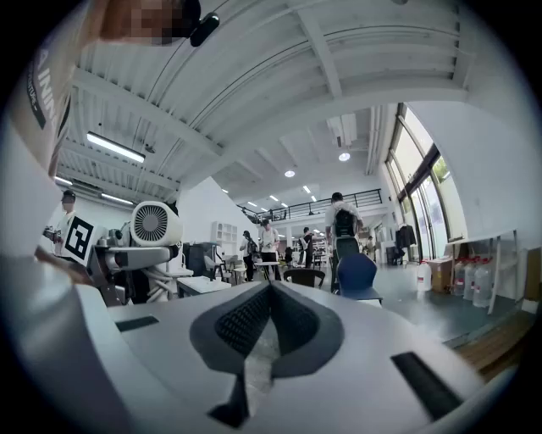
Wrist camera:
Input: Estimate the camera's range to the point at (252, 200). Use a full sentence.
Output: Looking through the camera, the point at (252, 200) is about 8.93 m away.
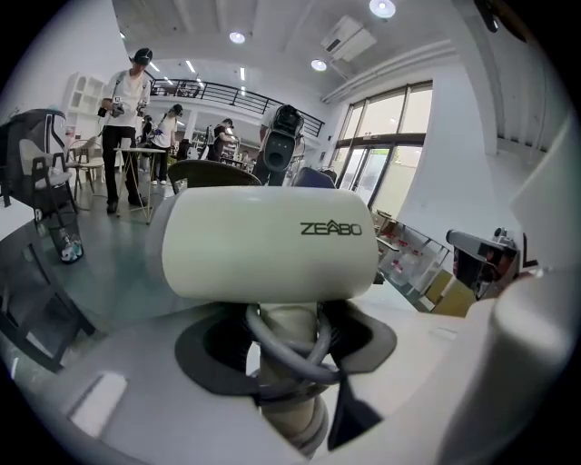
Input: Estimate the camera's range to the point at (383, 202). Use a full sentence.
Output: Looking through the camera, the point at (383, 202) is about 2.85 m away.
